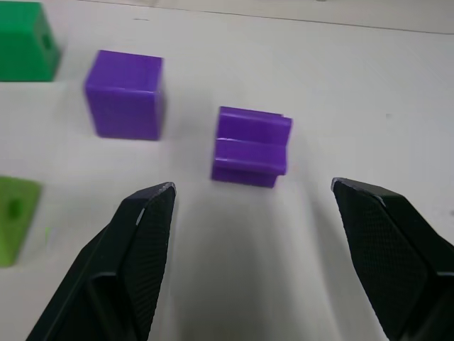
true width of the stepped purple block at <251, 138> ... 3.1 cm.
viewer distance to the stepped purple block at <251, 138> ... 12.1 cm.
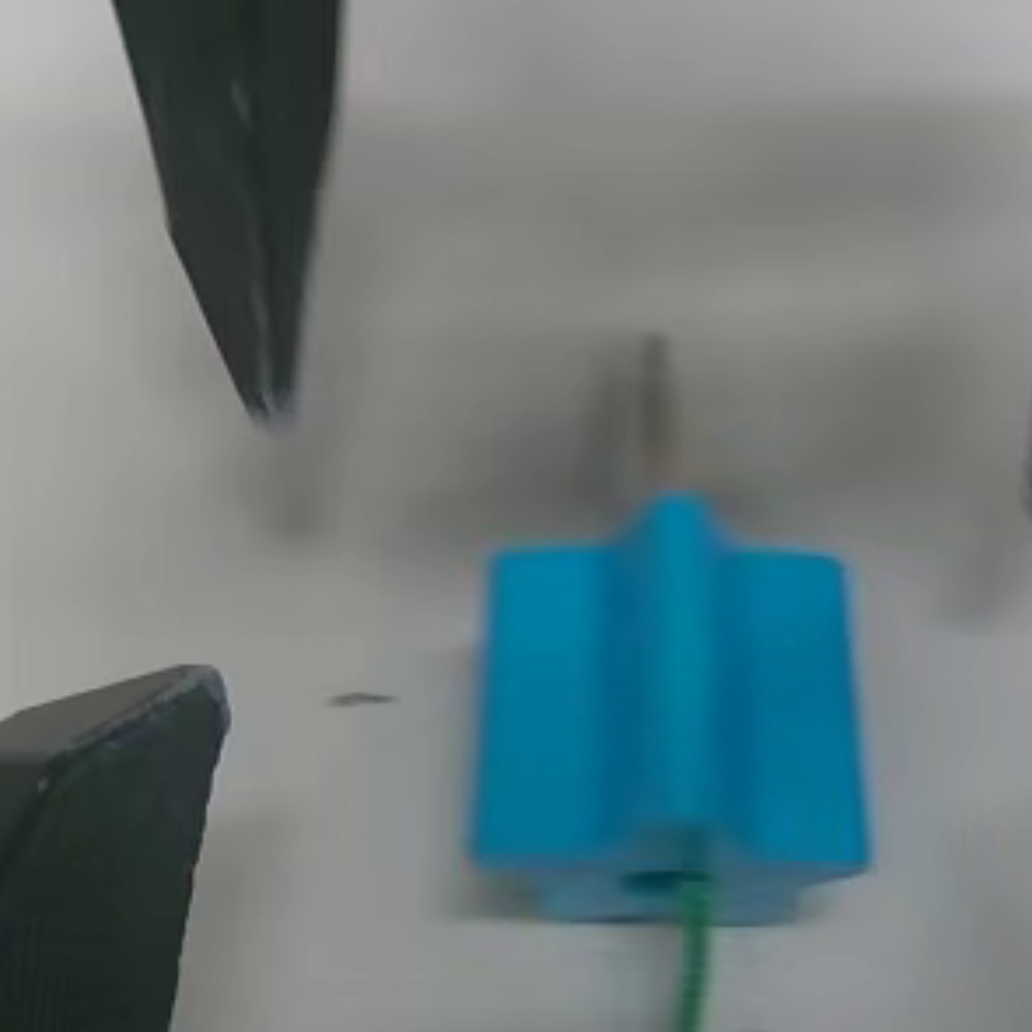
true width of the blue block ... 3.2 cm.
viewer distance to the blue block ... 11.1 cm.
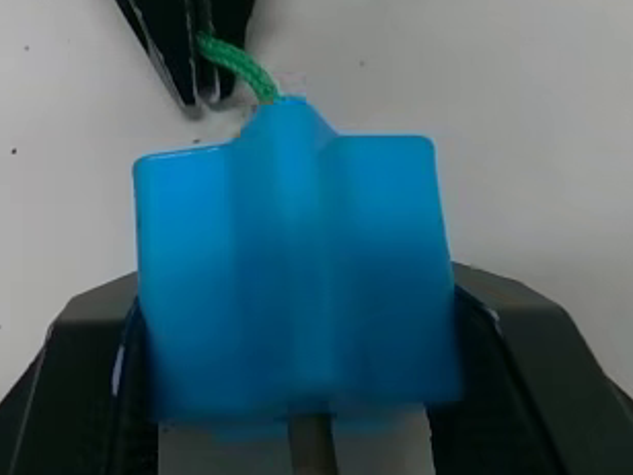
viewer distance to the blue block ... 7.2 cm.
